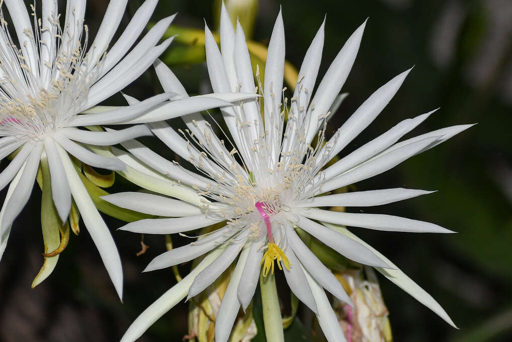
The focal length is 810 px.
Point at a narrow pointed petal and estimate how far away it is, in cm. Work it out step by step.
Position in the image: (376, 222)
Opposite edges: (301, 211), (453, 232)
Apparent size = sqrt((453 - 301)^2 + (232 - 211)^2) = 153 px
Real size: about 4.9 cm
Depth = focal length * real size / apparent size = 810 * 4.9 / 153 = 25.9 cm
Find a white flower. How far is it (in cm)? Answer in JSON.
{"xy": [22, 99], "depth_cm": 28.3}
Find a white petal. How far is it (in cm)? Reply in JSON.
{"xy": [2, 236], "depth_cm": 25.6}
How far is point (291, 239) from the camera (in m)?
0.264
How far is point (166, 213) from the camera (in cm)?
26.7
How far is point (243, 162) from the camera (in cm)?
28.8
